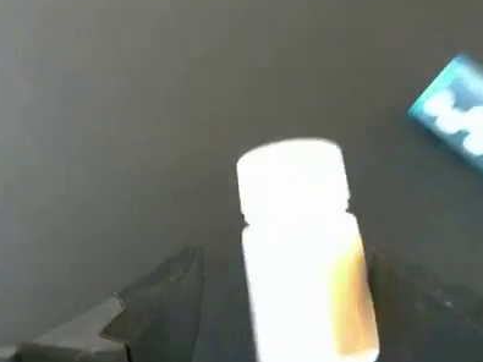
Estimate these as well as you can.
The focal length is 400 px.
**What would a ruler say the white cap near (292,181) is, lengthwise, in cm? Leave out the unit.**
3.1

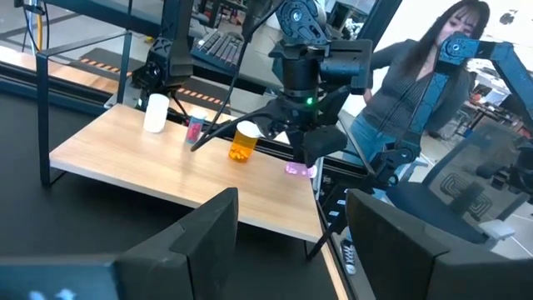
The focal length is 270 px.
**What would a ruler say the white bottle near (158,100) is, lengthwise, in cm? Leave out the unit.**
6.5

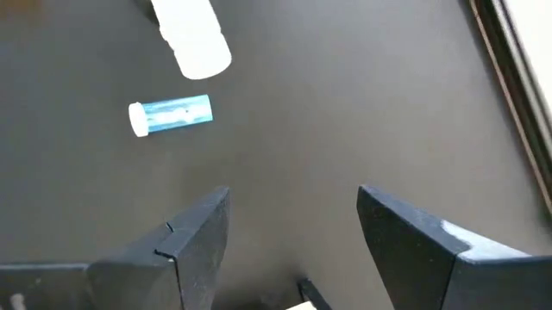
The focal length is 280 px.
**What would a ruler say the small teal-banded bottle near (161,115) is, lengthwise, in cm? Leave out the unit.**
6.4

